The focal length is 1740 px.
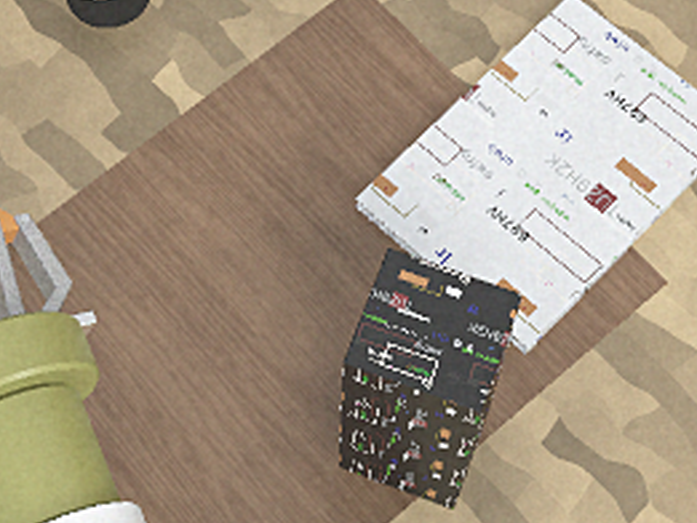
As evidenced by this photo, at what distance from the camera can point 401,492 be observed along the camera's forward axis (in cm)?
106.4

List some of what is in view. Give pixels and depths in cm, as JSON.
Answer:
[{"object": "box", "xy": [423, 374], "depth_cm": 88.8}]

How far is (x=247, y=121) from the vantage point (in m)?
1.16

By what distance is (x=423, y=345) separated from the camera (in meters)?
0.89

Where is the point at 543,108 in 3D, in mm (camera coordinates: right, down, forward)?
(128, -102, 1152)

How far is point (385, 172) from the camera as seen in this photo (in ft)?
3.72

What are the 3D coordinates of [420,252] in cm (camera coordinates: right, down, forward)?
(4.6, -0.6, 111.1)

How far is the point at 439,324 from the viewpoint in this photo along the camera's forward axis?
0.90 m

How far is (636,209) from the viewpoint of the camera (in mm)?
1126

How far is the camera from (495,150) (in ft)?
3.74

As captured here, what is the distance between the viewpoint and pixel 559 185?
1131 mm
